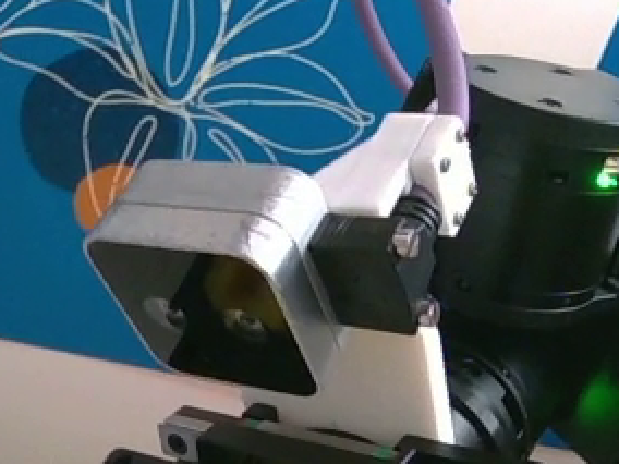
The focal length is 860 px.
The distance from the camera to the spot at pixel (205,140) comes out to 62.9 cm.
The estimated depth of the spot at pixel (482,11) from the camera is 62.0 cm.
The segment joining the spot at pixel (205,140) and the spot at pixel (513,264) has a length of 43.3 cm.
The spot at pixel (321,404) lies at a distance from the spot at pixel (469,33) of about 47.6 cm.
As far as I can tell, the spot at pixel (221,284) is 15.5 cm from the camera.
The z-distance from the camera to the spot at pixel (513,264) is 22.2 cm.
